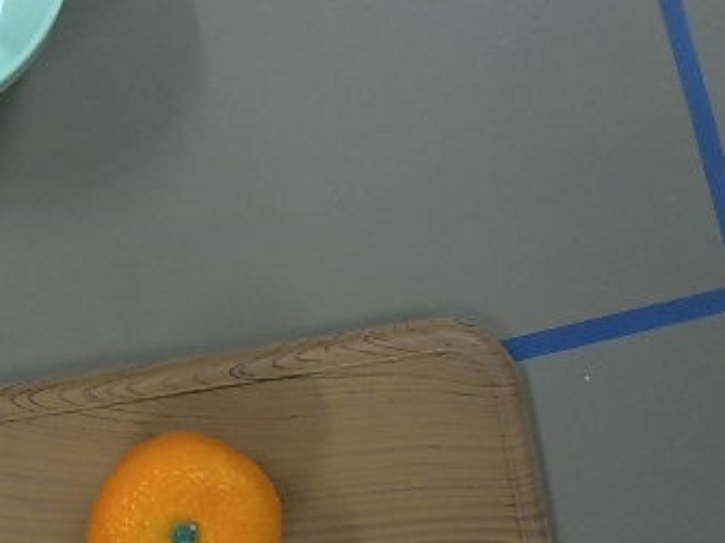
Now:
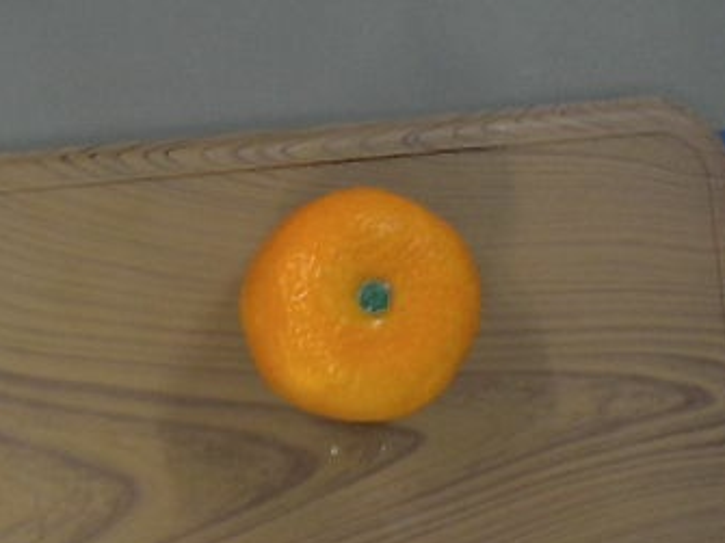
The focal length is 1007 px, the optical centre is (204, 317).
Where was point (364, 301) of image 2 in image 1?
[176, 540]
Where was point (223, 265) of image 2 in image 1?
[82, 488]
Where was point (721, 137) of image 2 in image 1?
[509, 346]
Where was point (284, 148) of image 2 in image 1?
[130, 384]
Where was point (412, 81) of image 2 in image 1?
[240, 314]
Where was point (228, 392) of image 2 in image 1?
out of view
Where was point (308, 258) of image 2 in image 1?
[132, 503]
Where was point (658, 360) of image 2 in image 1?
out of view
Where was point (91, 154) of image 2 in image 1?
out of view
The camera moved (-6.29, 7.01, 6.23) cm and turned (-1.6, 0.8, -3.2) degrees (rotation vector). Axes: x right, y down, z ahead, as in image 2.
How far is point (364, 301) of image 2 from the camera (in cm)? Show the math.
Match in image 1: (176, 540)
Lens distortion: small
Corrected for the turn = (176, 540) rotated by (1.6, -0.8, 3.2) degrees = (151, 509)
Parallax in x = 151 − 364 = -213 px
Pixels from centre = 151 − 204 = -53 px
Depth = (focal length × move right − pixels from centre × move ahead) / parallax = (1007 × (-6.29) − (-53) × 6.23) / (-213) = (-6334.03 − (-330.19)) / (-213) = -6003.84 / (-213) = 28.2 cm
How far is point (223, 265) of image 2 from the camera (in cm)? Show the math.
Match in image 1: (82, 488)
Lens distortion: small
Corrected for the turn = (82, 488) rotated by (1.6, -0.8, 3.2) degrees = (60, 452)
Parallax in y = 452 − 265 = 187 px
Pixels from centre = 452 − 317 = 135 px
Depth = (focal length × move down − pixels from centre × move ahead) / parallax = (1007 × 7.01 − 135 × 6.23) / 187 = (7059.07 − 841.05) / 187 = 6218.02 / 187 = 33.3 cm
